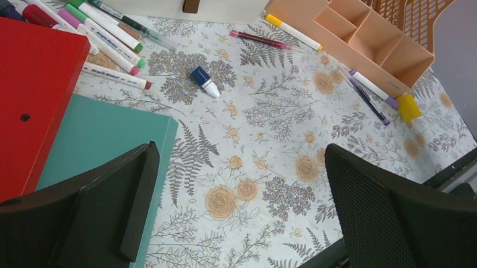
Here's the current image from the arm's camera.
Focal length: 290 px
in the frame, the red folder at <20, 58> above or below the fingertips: above
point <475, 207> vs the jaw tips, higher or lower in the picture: lower
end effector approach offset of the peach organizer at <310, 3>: 38 centimetres
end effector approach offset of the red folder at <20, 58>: 15 centimetres
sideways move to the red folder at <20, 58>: left: 24 centimetres
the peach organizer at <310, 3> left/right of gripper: right
